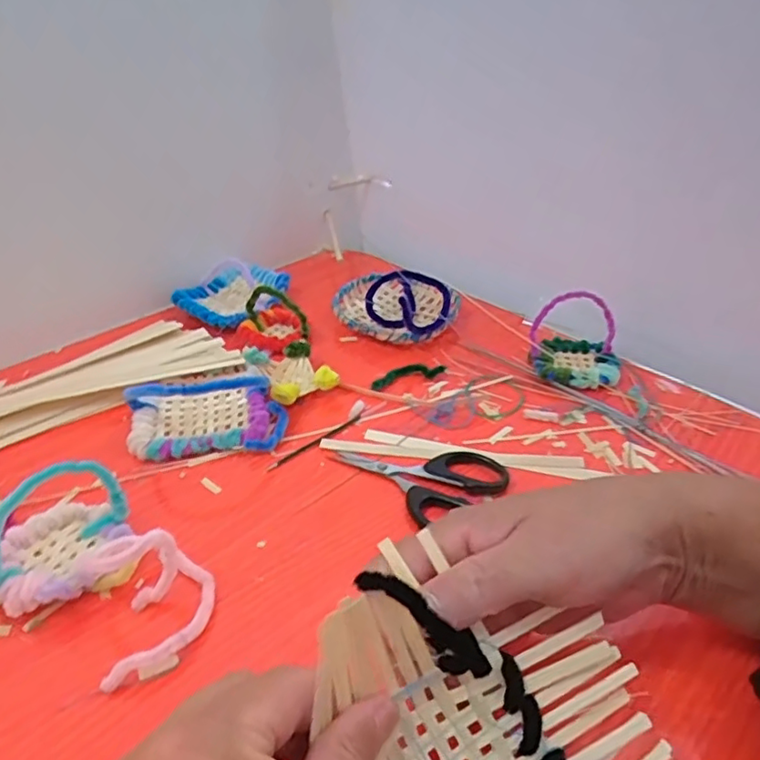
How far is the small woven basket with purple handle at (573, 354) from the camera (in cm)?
47.0
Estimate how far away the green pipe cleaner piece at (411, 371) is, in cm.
47.6
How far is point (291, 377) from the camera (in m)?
0.45
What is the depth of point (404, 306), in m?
0.52
